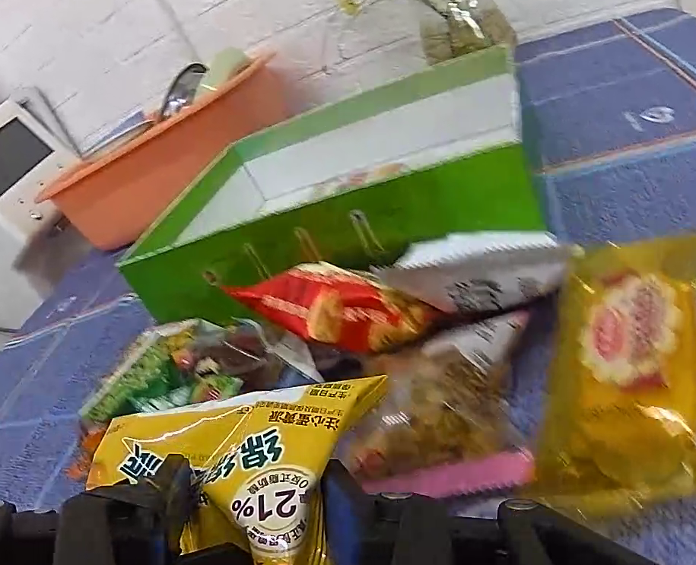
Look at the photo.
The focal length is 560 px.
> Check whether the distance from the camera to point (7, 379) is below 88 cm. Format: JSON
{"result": true}
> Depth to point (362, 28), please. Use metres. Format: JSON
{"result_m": 0.697}
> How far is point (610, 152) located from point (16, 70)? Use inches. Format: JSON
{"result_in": 35.8}
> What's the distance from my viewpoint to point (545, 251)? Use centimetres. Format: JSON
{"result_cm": 20.2}
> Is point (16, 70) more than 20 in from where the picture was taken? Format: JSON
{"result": true}
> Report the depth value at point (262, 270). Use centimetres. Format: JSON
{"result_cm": 33.6}
